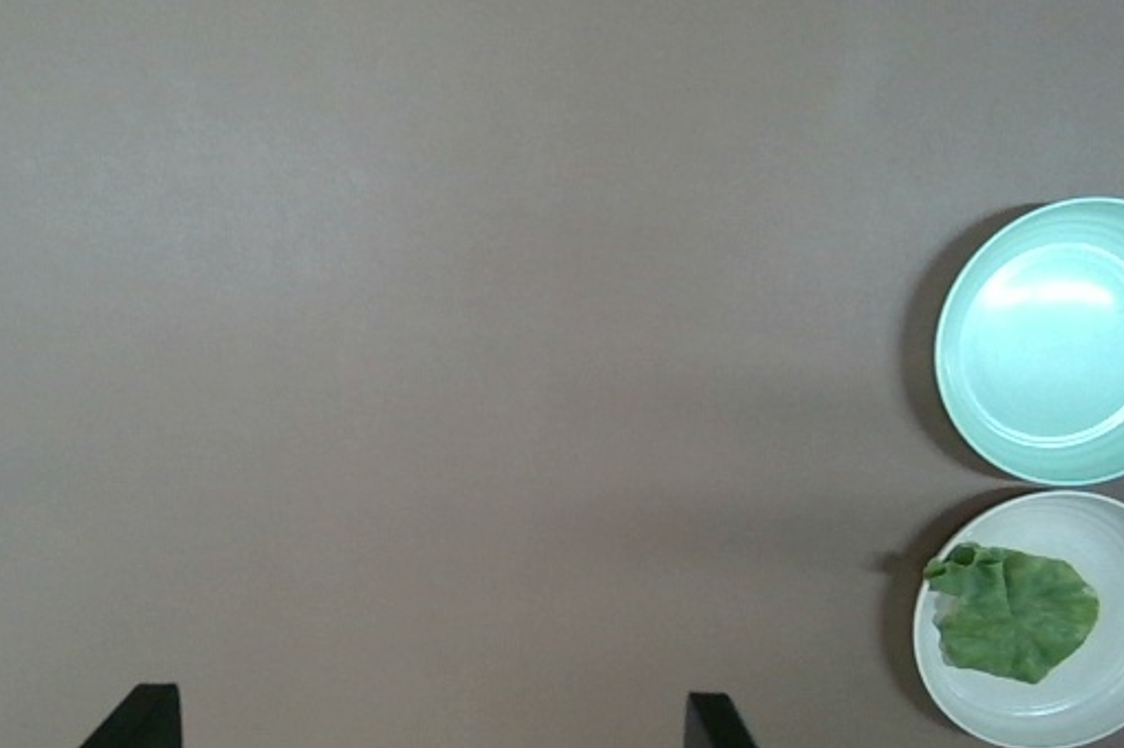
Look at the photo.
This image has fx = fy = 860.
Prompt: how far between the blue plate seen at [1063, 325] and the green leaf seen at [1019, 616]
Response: Approx. 0.211 m

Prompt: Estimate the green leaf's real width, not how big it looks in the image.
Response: Approx. 0.105 m

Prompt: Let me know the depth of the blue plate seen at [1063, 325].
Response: Approx. 0.592 m

